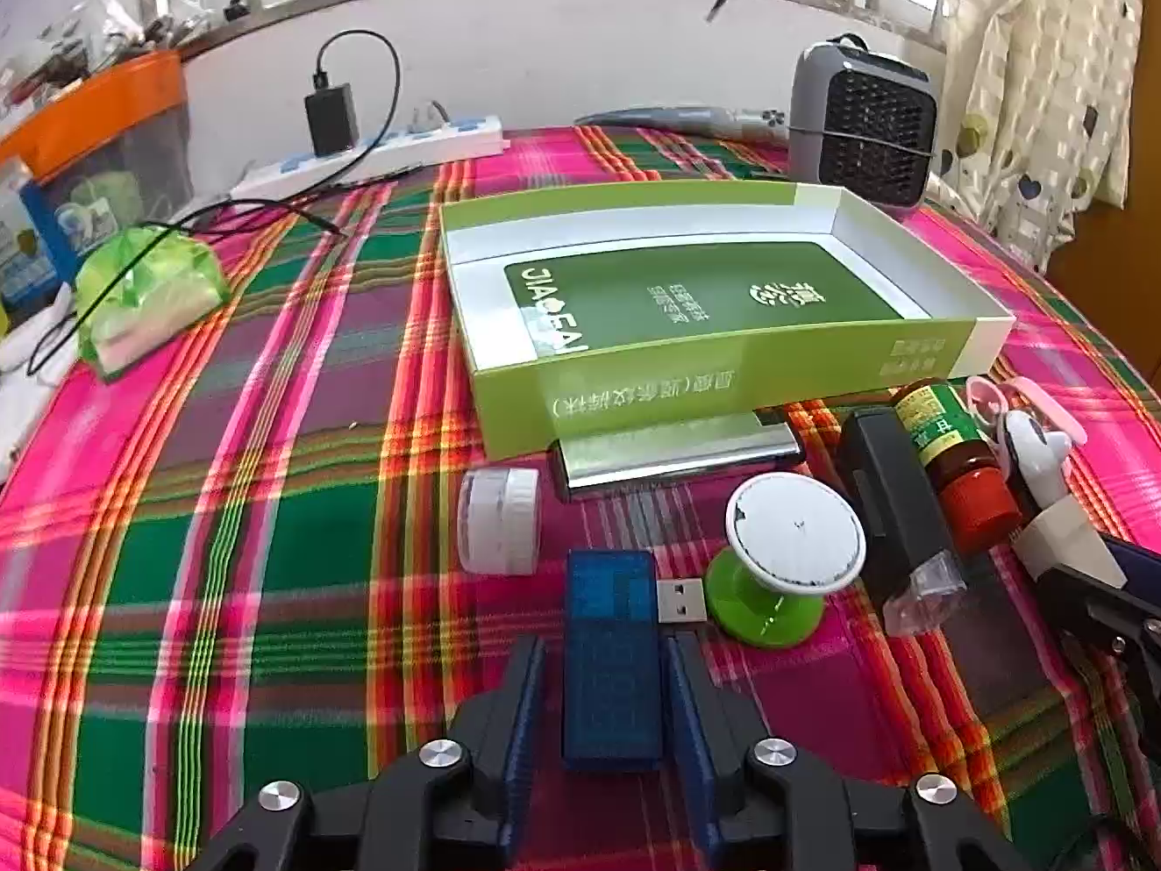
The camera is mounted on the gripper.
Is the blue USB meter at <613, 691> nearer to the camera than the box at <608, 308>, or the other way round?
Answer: The blue USB meter.
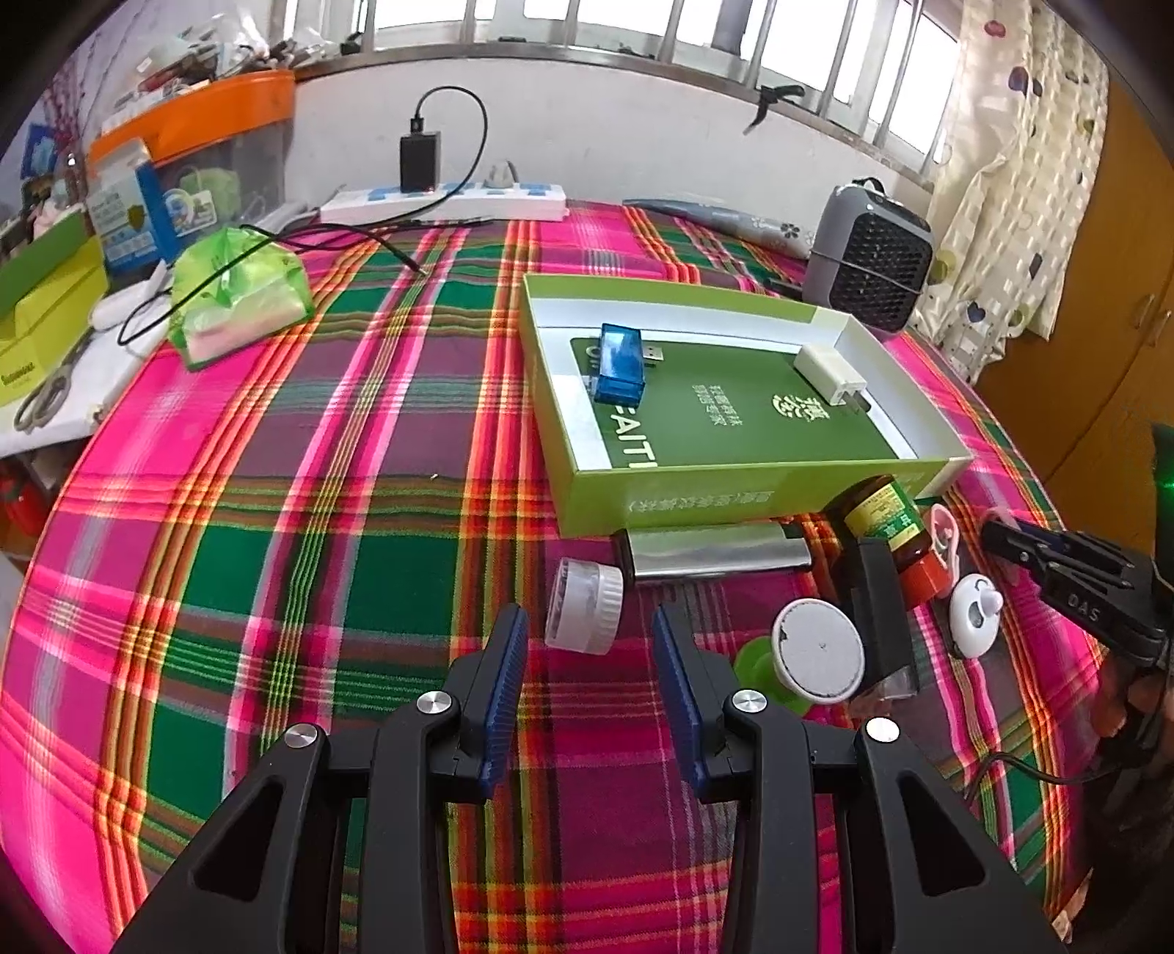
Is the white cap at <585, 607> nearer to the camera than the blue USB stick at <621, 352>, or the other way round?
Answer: The white cap.
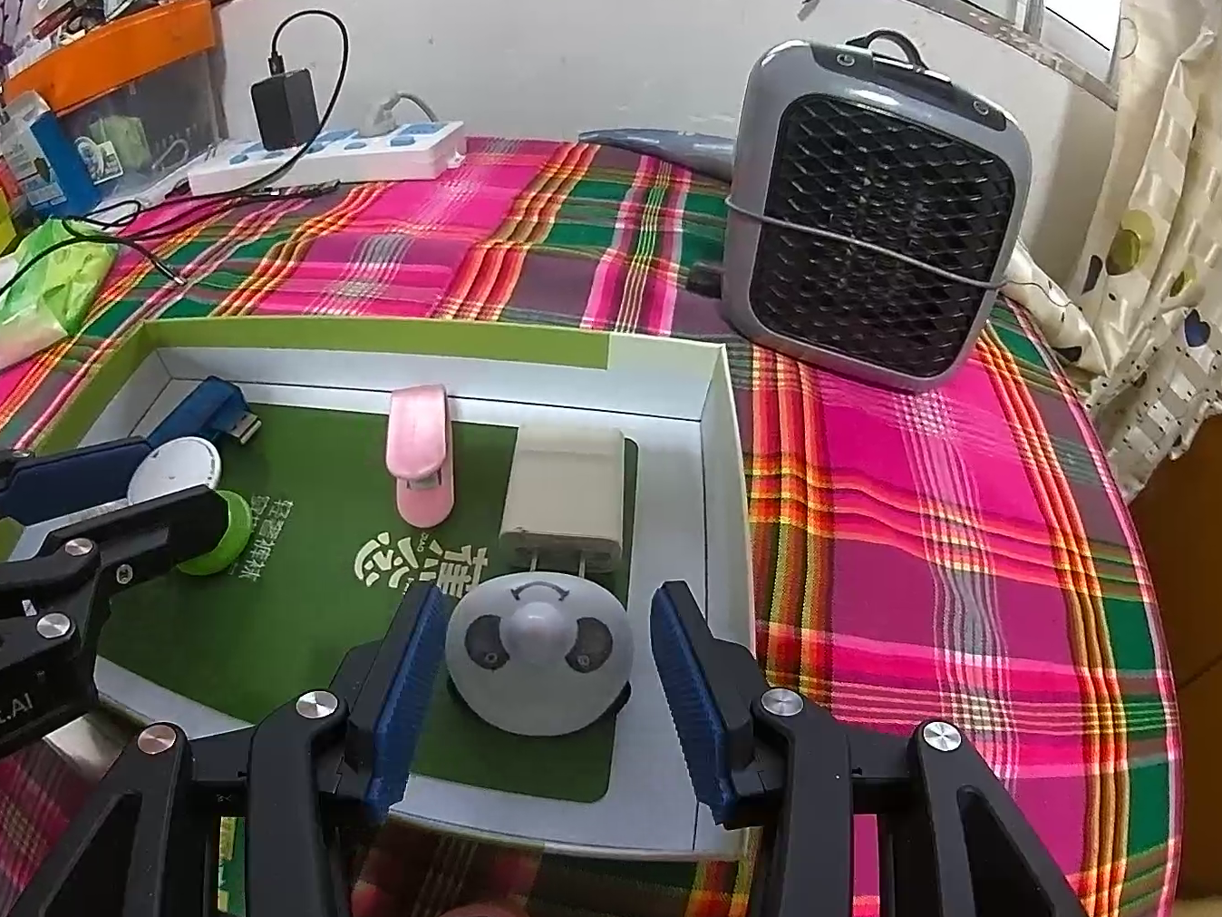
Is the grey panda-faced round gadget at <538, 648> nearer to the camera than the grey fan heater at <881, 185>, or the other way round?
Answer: The grey panda-faced round gadget.
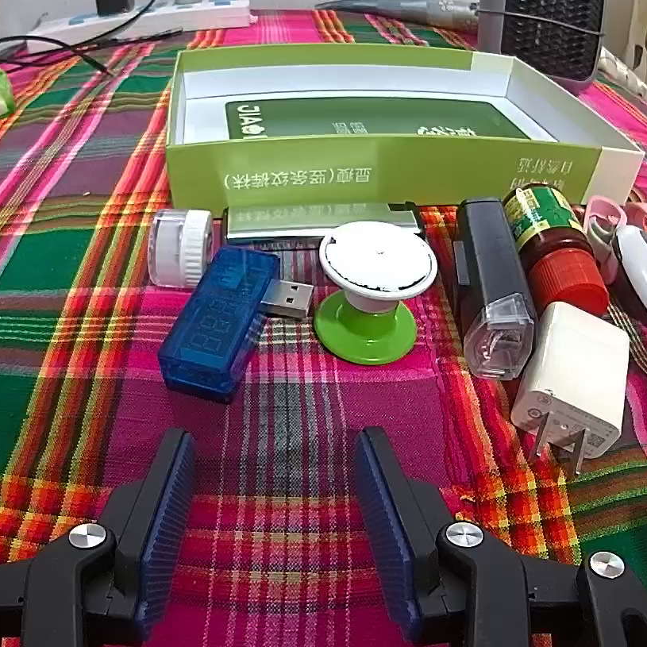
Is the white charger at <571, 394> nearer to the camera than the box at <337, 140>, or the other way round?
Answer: The white charger.
